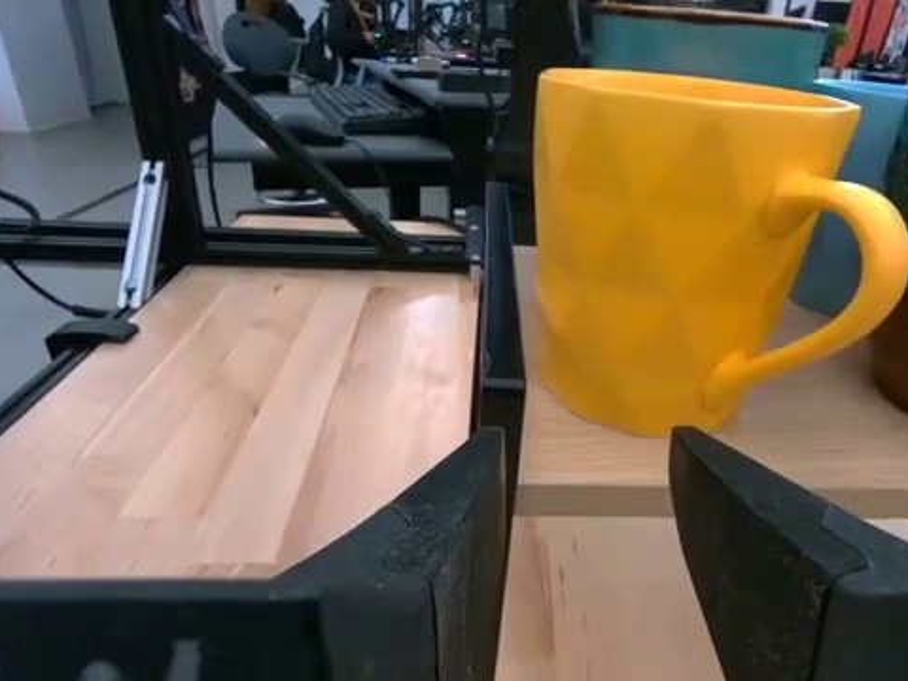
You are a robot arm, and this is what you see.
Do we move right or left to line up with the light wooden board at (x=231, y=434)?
left
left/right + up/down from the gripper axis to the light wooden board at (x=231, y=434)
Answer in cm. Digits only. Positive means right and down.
(-21.5, 14.6)
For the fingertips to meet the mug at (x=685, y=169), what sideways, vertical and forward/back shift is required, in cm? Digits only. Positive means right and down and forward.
(2.5, -4.3, 5.4)
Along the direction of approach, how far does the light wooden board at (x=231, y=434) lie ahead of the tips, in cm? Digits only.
26.6
